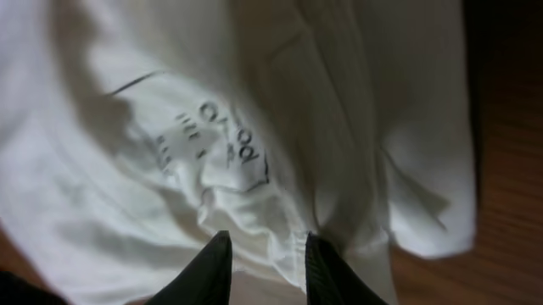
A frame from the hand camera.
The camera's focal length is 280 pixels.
**Question:** How big is the sideways gap from the hand to the white cloth at 191,107, and which way? Reply in plain English.
**Answer:** Seen from the wrist camera, the white cloth at 191,107 is offset from the fingertips by 3.3 cm to the left.

**Question:** The white cloth at 191,107 — depth? Reply in plain English.
**Answer:** The white cloth at 191,107 lies at roughly 11.5 cm from the camera.

